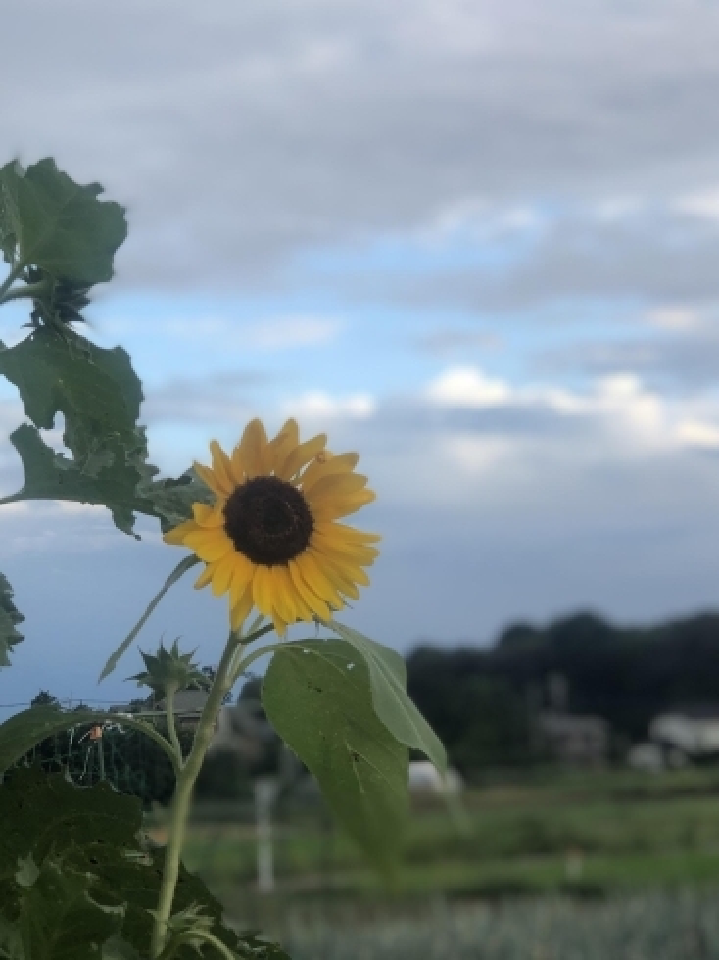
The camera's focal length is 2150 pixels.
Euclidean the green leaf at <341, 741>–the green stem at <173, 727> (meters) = 0.1
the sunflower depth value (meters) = 1.5
